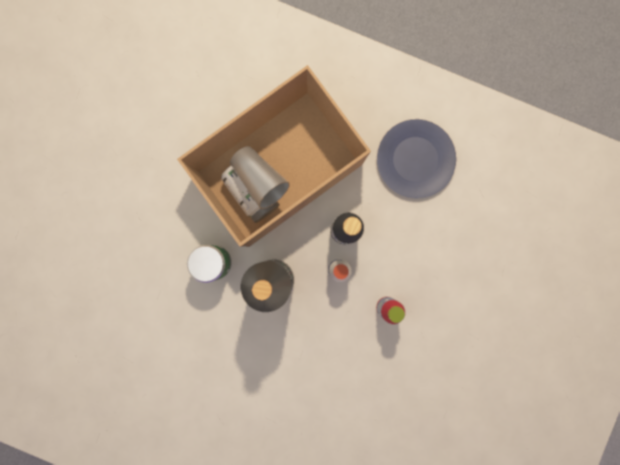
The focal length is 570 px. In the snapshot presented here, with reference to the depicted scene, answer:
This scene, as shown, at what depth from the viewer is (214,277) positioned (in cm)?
110.3

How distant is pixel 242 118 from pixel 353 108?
0.272 m

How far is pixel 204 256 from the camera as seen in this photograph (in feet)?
3.623

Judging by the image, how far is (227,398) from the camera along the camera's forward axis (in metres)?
1.205

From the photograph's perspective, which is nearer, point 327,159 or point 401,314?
point 401,314

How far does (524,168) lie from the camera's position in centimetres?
122.1

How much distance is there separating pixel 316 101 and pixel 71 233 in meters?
0.594

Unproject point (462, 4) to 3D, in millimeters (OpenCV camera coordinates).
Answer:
(582, -870, 2165)

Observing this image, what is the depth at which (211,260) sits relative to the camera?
110.4cm

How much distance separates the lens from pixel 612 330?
1210 mm

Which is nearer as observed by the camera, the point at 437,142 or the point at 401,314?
the point at 401,314

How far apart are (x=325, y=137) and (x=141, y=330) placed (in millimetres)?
571

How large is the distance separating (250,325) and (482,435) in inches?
21.47

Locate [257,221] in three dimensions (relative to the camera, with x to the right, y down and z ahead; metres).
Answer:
(-0.109, -0.023, 1.169)

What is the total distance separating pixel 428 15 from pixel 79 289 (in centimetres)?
164.3

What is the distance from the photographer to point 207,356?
120.8cm

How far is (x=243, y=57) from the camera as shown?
1.227 metres

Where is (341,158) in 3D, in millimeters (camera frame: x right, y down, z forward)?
(68, -159, 1218)

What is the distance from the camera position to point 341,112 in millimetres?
1053

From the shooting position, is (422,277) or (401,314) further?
(422,277)

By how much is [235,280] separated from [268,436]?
0.338m
